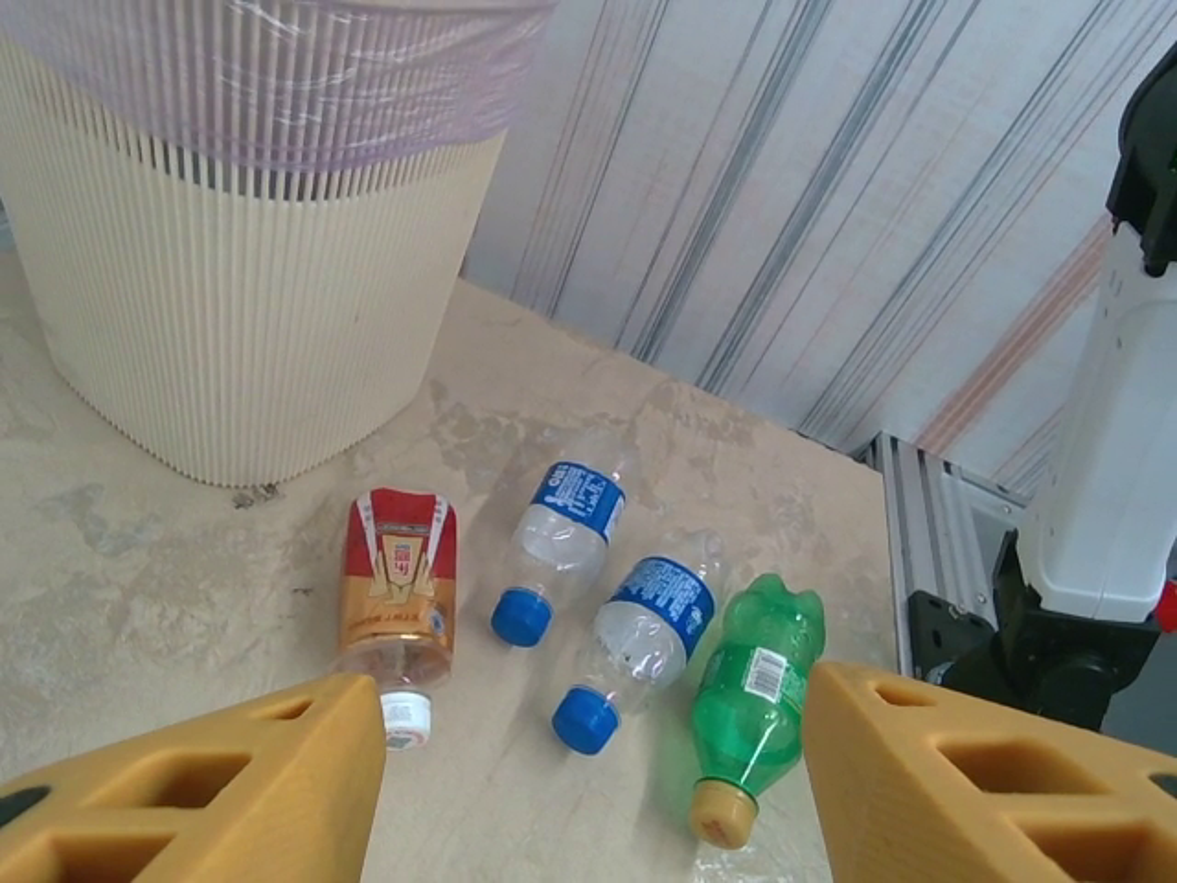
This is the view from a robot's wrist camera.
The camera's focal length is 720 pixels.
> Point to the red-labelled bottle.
column 392, row 582
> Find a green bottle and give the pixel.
column 751, row 685
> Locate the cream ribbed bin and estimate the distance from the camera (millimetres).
column 239, row 313, 329 mm
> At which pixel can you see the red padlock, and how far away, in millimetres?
I don't see a red padlock.
